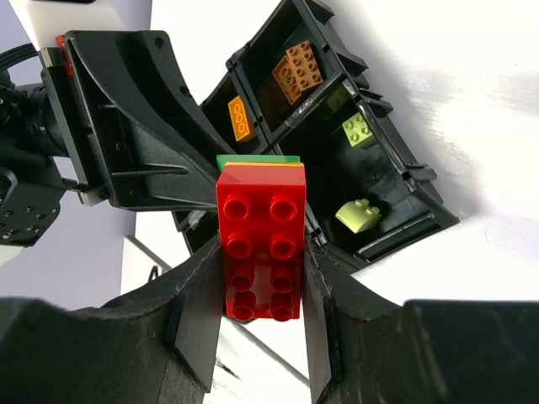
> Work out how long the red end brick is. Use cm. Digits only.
6.9
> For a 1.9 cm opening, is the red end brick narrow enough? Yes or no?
no
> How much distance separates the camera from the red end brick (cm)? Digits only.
13.5
